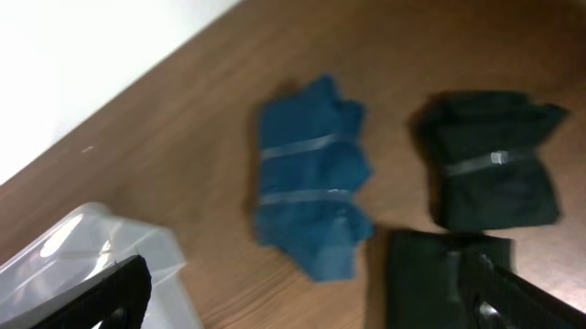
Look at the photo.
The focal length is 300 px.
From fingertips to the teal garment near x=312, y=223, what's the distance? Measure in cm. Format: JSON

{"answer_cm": 24.8}

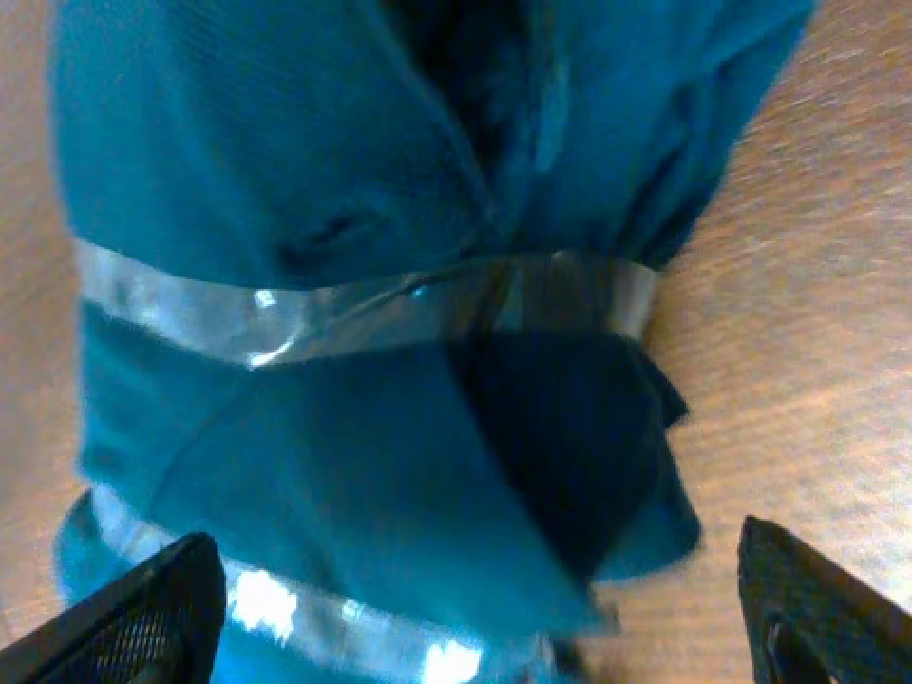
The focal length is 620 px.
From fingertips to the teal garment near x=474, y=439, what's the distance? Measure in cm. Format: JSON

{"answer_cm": 2.2}

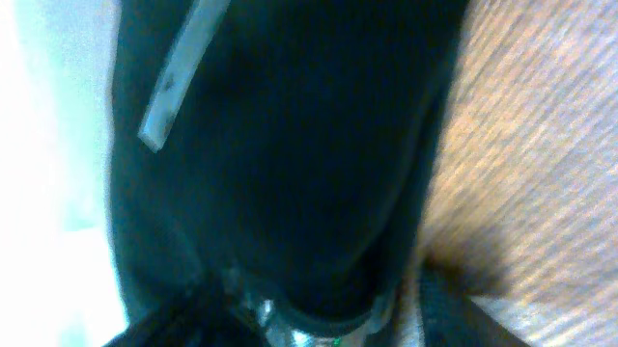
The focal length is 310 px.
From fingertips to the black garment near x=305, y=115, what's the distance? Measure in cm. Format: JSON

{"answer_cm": 5.2}

